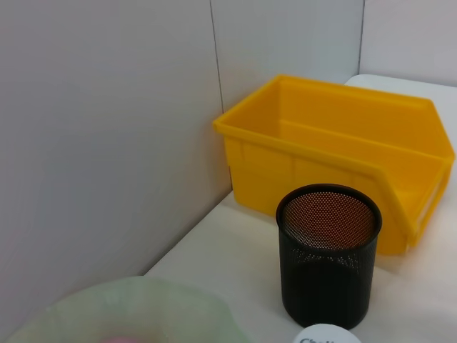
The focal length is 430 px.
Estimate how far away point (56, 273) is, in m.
0.370
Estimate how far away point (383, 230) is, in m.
0.407
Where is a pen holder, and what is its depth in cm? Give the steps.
Pixel: (328, 254)
Endpoints: (279, 253), (374, 259)
Size in the image = sqrt((374 - 279)^2 + (259 - 253)^2) = 95 px
Real size: about 7.4 cm
Distance from the camera = focal length * real size / size in the image = 430 * 7.4 / 95 = 33.5 cm
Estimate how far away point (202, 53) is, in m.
0.445
